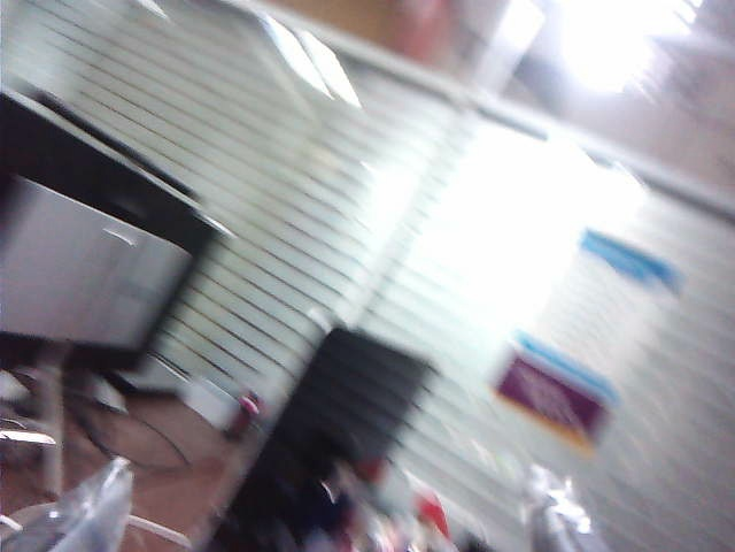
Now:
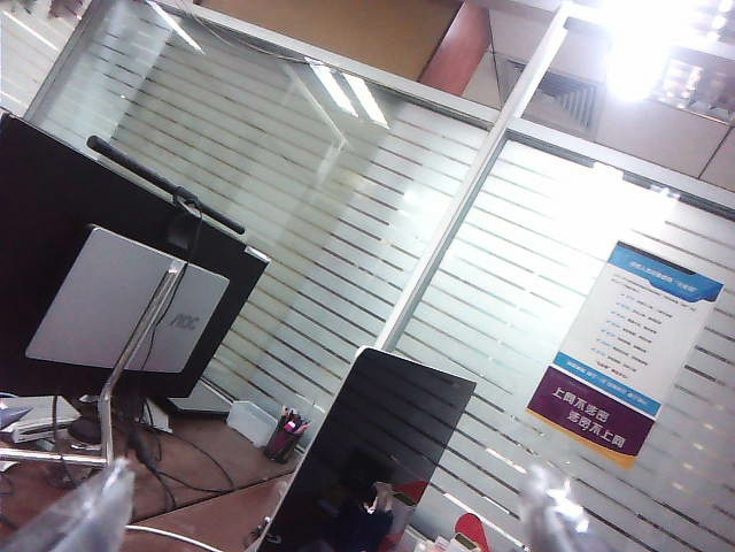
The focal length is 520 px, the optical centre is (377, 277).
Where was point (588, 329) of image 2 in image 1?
[553, 312]
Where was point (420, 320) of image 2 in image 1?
[385, 298]
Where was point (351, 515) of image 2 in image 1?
[308, 494]
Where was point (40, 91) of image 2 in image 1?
out of view
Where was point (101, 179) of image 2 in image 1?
[45, 136]
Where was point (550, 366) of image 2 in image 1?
[515, 349]
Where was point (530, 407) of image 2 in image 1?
[493, 389]
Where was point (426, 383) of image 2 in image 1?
[391, 361]
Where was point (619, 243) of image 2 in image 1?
[587, 229]
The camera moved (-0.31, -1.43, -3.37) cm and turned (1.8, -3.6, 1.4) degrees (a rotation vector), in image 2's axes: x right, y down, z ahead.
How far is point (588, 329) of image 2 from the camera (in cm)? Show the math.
Match in image 1: (553, 312)
Lens distortion: small
Corrected for the turn = (553, 312) rotated by (-1.8, 3.6, -1.4) degrees = (592, 325)
Parallax in x = 592 − 588 = 4 px, too small to triangulate
Depth by eye ≈ 151.6 cm
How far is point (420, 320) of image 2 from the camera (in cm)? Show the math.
Match in image 1: (385, 298)
Lens distortion: small
Corrected for the turn = (385, 298) rotated by (-1.8, 3.6, -1.4) degrees = (419, 314)
Parallax in y = 314 − 320 = -6 px, too small to triangulate
Depth by eye ≈ 170.0 cm
